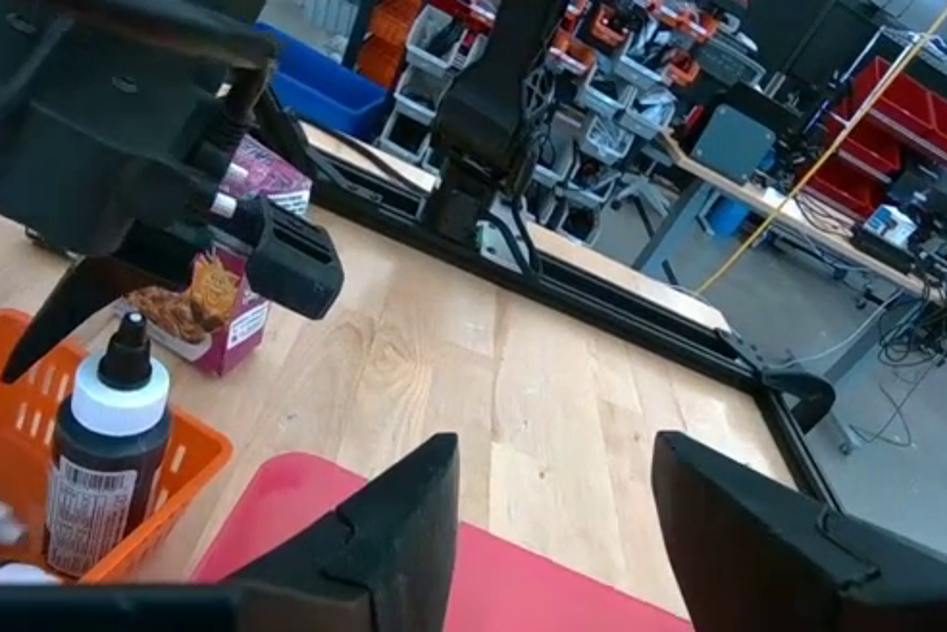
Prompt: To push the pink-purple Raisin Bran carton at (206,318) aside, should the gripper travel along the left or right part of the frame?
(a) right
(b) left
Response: b

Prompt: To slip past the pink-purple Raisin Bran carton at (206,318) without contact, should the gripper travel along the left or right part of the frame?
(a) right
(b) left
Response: a

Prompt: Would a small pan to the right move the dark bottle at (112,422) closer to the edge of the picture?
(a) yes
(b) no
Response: a

